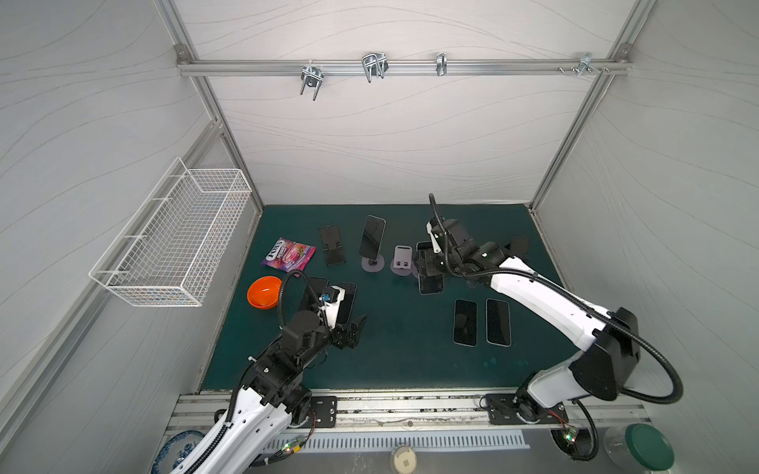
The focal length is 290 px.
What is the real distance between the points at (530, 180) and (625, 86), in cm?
41.9
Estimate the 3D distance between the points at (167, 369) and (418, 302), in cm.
70.4
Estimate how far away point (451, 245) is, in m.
0.61
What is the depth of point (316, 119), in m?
0.96
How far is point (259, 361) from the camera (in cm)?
57.2
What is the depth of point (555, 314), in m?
0.48
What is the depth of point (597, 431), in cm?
71.8
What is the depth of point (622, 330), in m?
0.42
